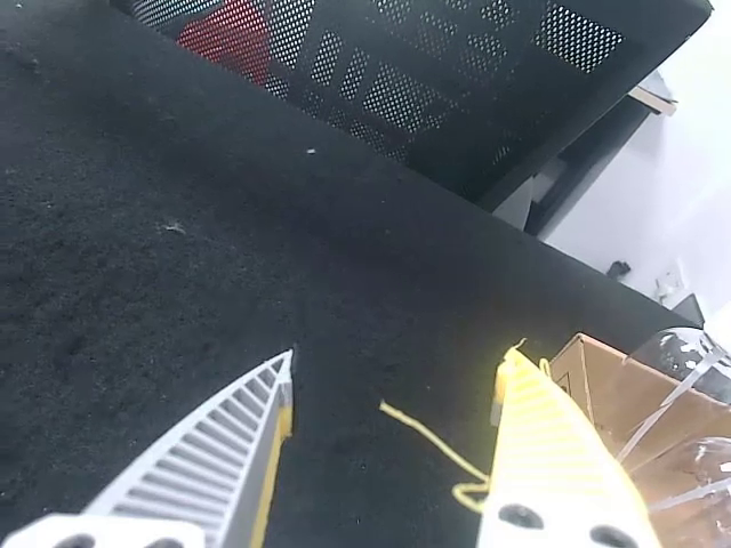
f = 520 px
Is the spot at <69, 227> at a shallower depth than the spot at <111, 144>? Yep
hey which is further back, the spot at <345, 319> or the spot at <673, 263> The spot at <673, 263>
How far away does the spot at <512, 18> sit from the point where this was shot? 45.2 cm
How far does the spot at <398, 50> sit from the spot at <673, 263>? 140.2 cm
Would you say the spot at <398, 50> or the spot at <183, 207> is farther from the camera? The spot at <398, 50>
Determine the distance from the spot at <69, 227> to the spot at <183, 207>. 6.8 cm
